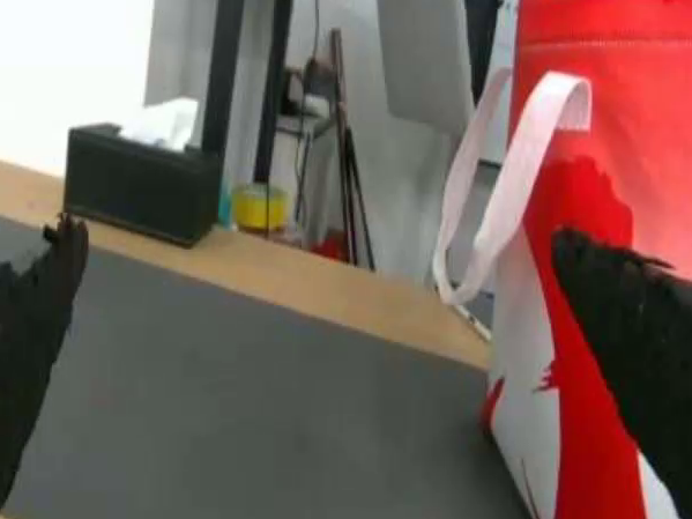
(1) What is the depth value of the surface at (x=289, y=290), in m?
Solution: 0.720 m
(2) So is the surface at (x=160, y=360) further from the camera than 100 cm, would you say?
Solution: no
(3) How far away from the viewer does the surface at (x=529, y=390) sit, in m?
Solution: 0.380 m
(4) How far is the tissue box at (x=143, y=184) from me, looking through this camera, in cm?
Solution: 73.4 cm
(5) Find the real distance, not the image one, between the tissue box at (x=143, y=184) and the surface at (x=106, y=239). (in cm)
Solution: 7.7 cm
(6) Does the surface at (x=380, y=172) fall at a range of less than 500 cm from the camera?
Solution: yes
